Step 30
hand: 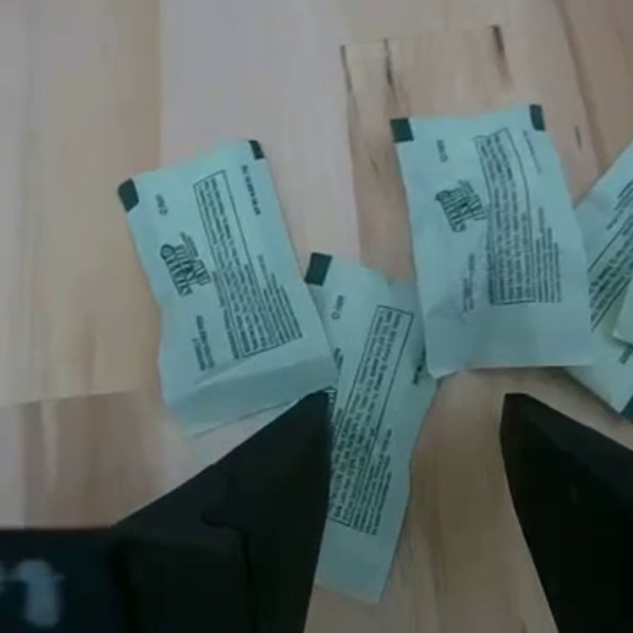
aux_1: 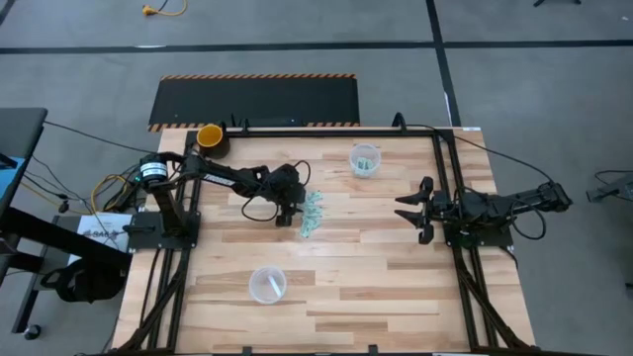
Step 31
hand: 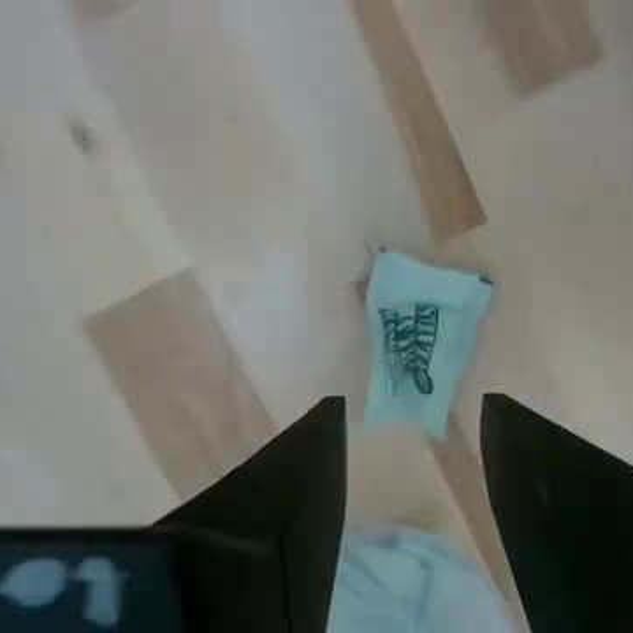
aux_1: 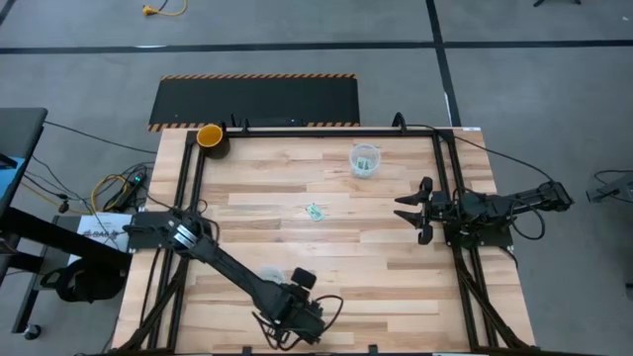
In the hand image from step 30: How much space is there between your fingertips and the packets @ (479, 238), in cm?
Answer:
3.9
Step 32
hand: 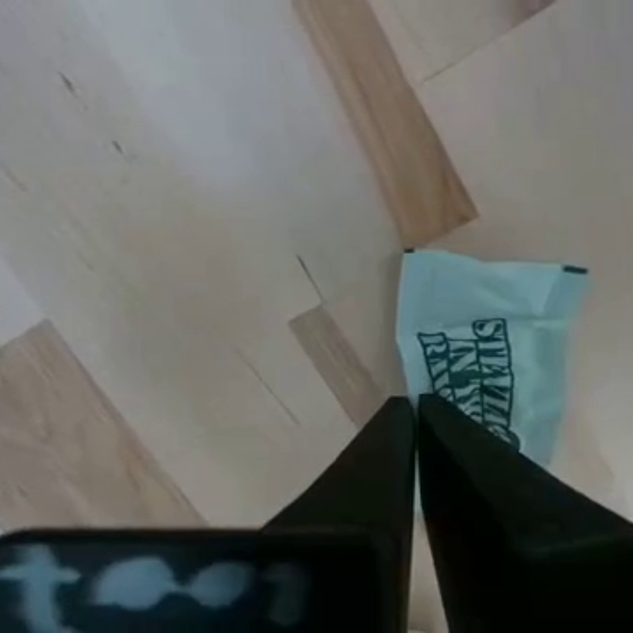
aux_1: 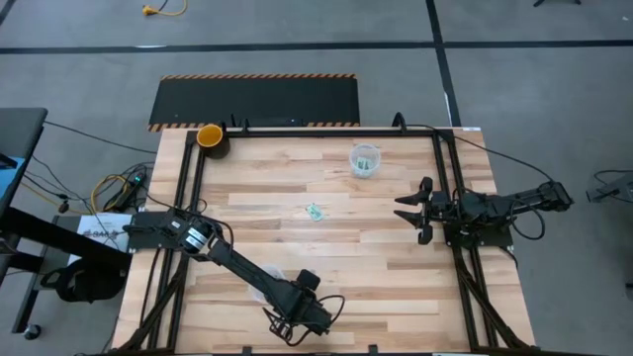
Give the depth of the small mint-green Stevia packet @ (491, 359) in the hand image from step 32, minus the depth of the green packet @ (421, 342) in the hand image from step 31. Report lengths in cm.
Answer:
-5.8
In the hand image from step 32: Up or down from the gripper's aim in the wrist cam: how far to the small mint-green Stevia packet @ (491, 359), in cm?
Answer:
1.3 up
